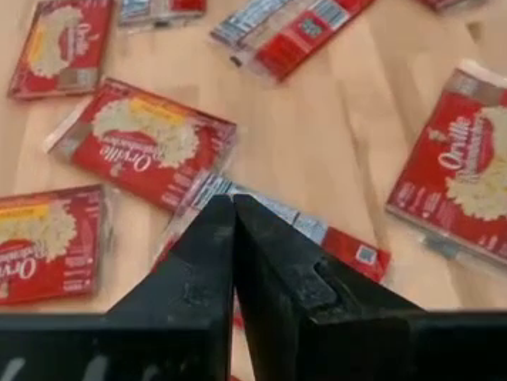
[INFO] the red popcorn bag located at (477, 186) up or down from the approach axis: down
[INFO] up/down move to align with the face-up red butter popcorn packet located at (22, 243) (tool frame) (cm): 17.2 down
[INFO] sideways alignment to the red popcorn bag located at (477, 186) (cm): 21.5 to the right
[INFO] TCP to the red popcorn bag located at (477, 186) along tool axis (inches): 9.2
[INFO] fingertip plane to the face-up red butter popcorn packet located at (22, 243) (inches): 9.9
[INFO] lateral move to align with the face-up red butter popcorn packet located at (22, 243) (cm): 16.3 to the left
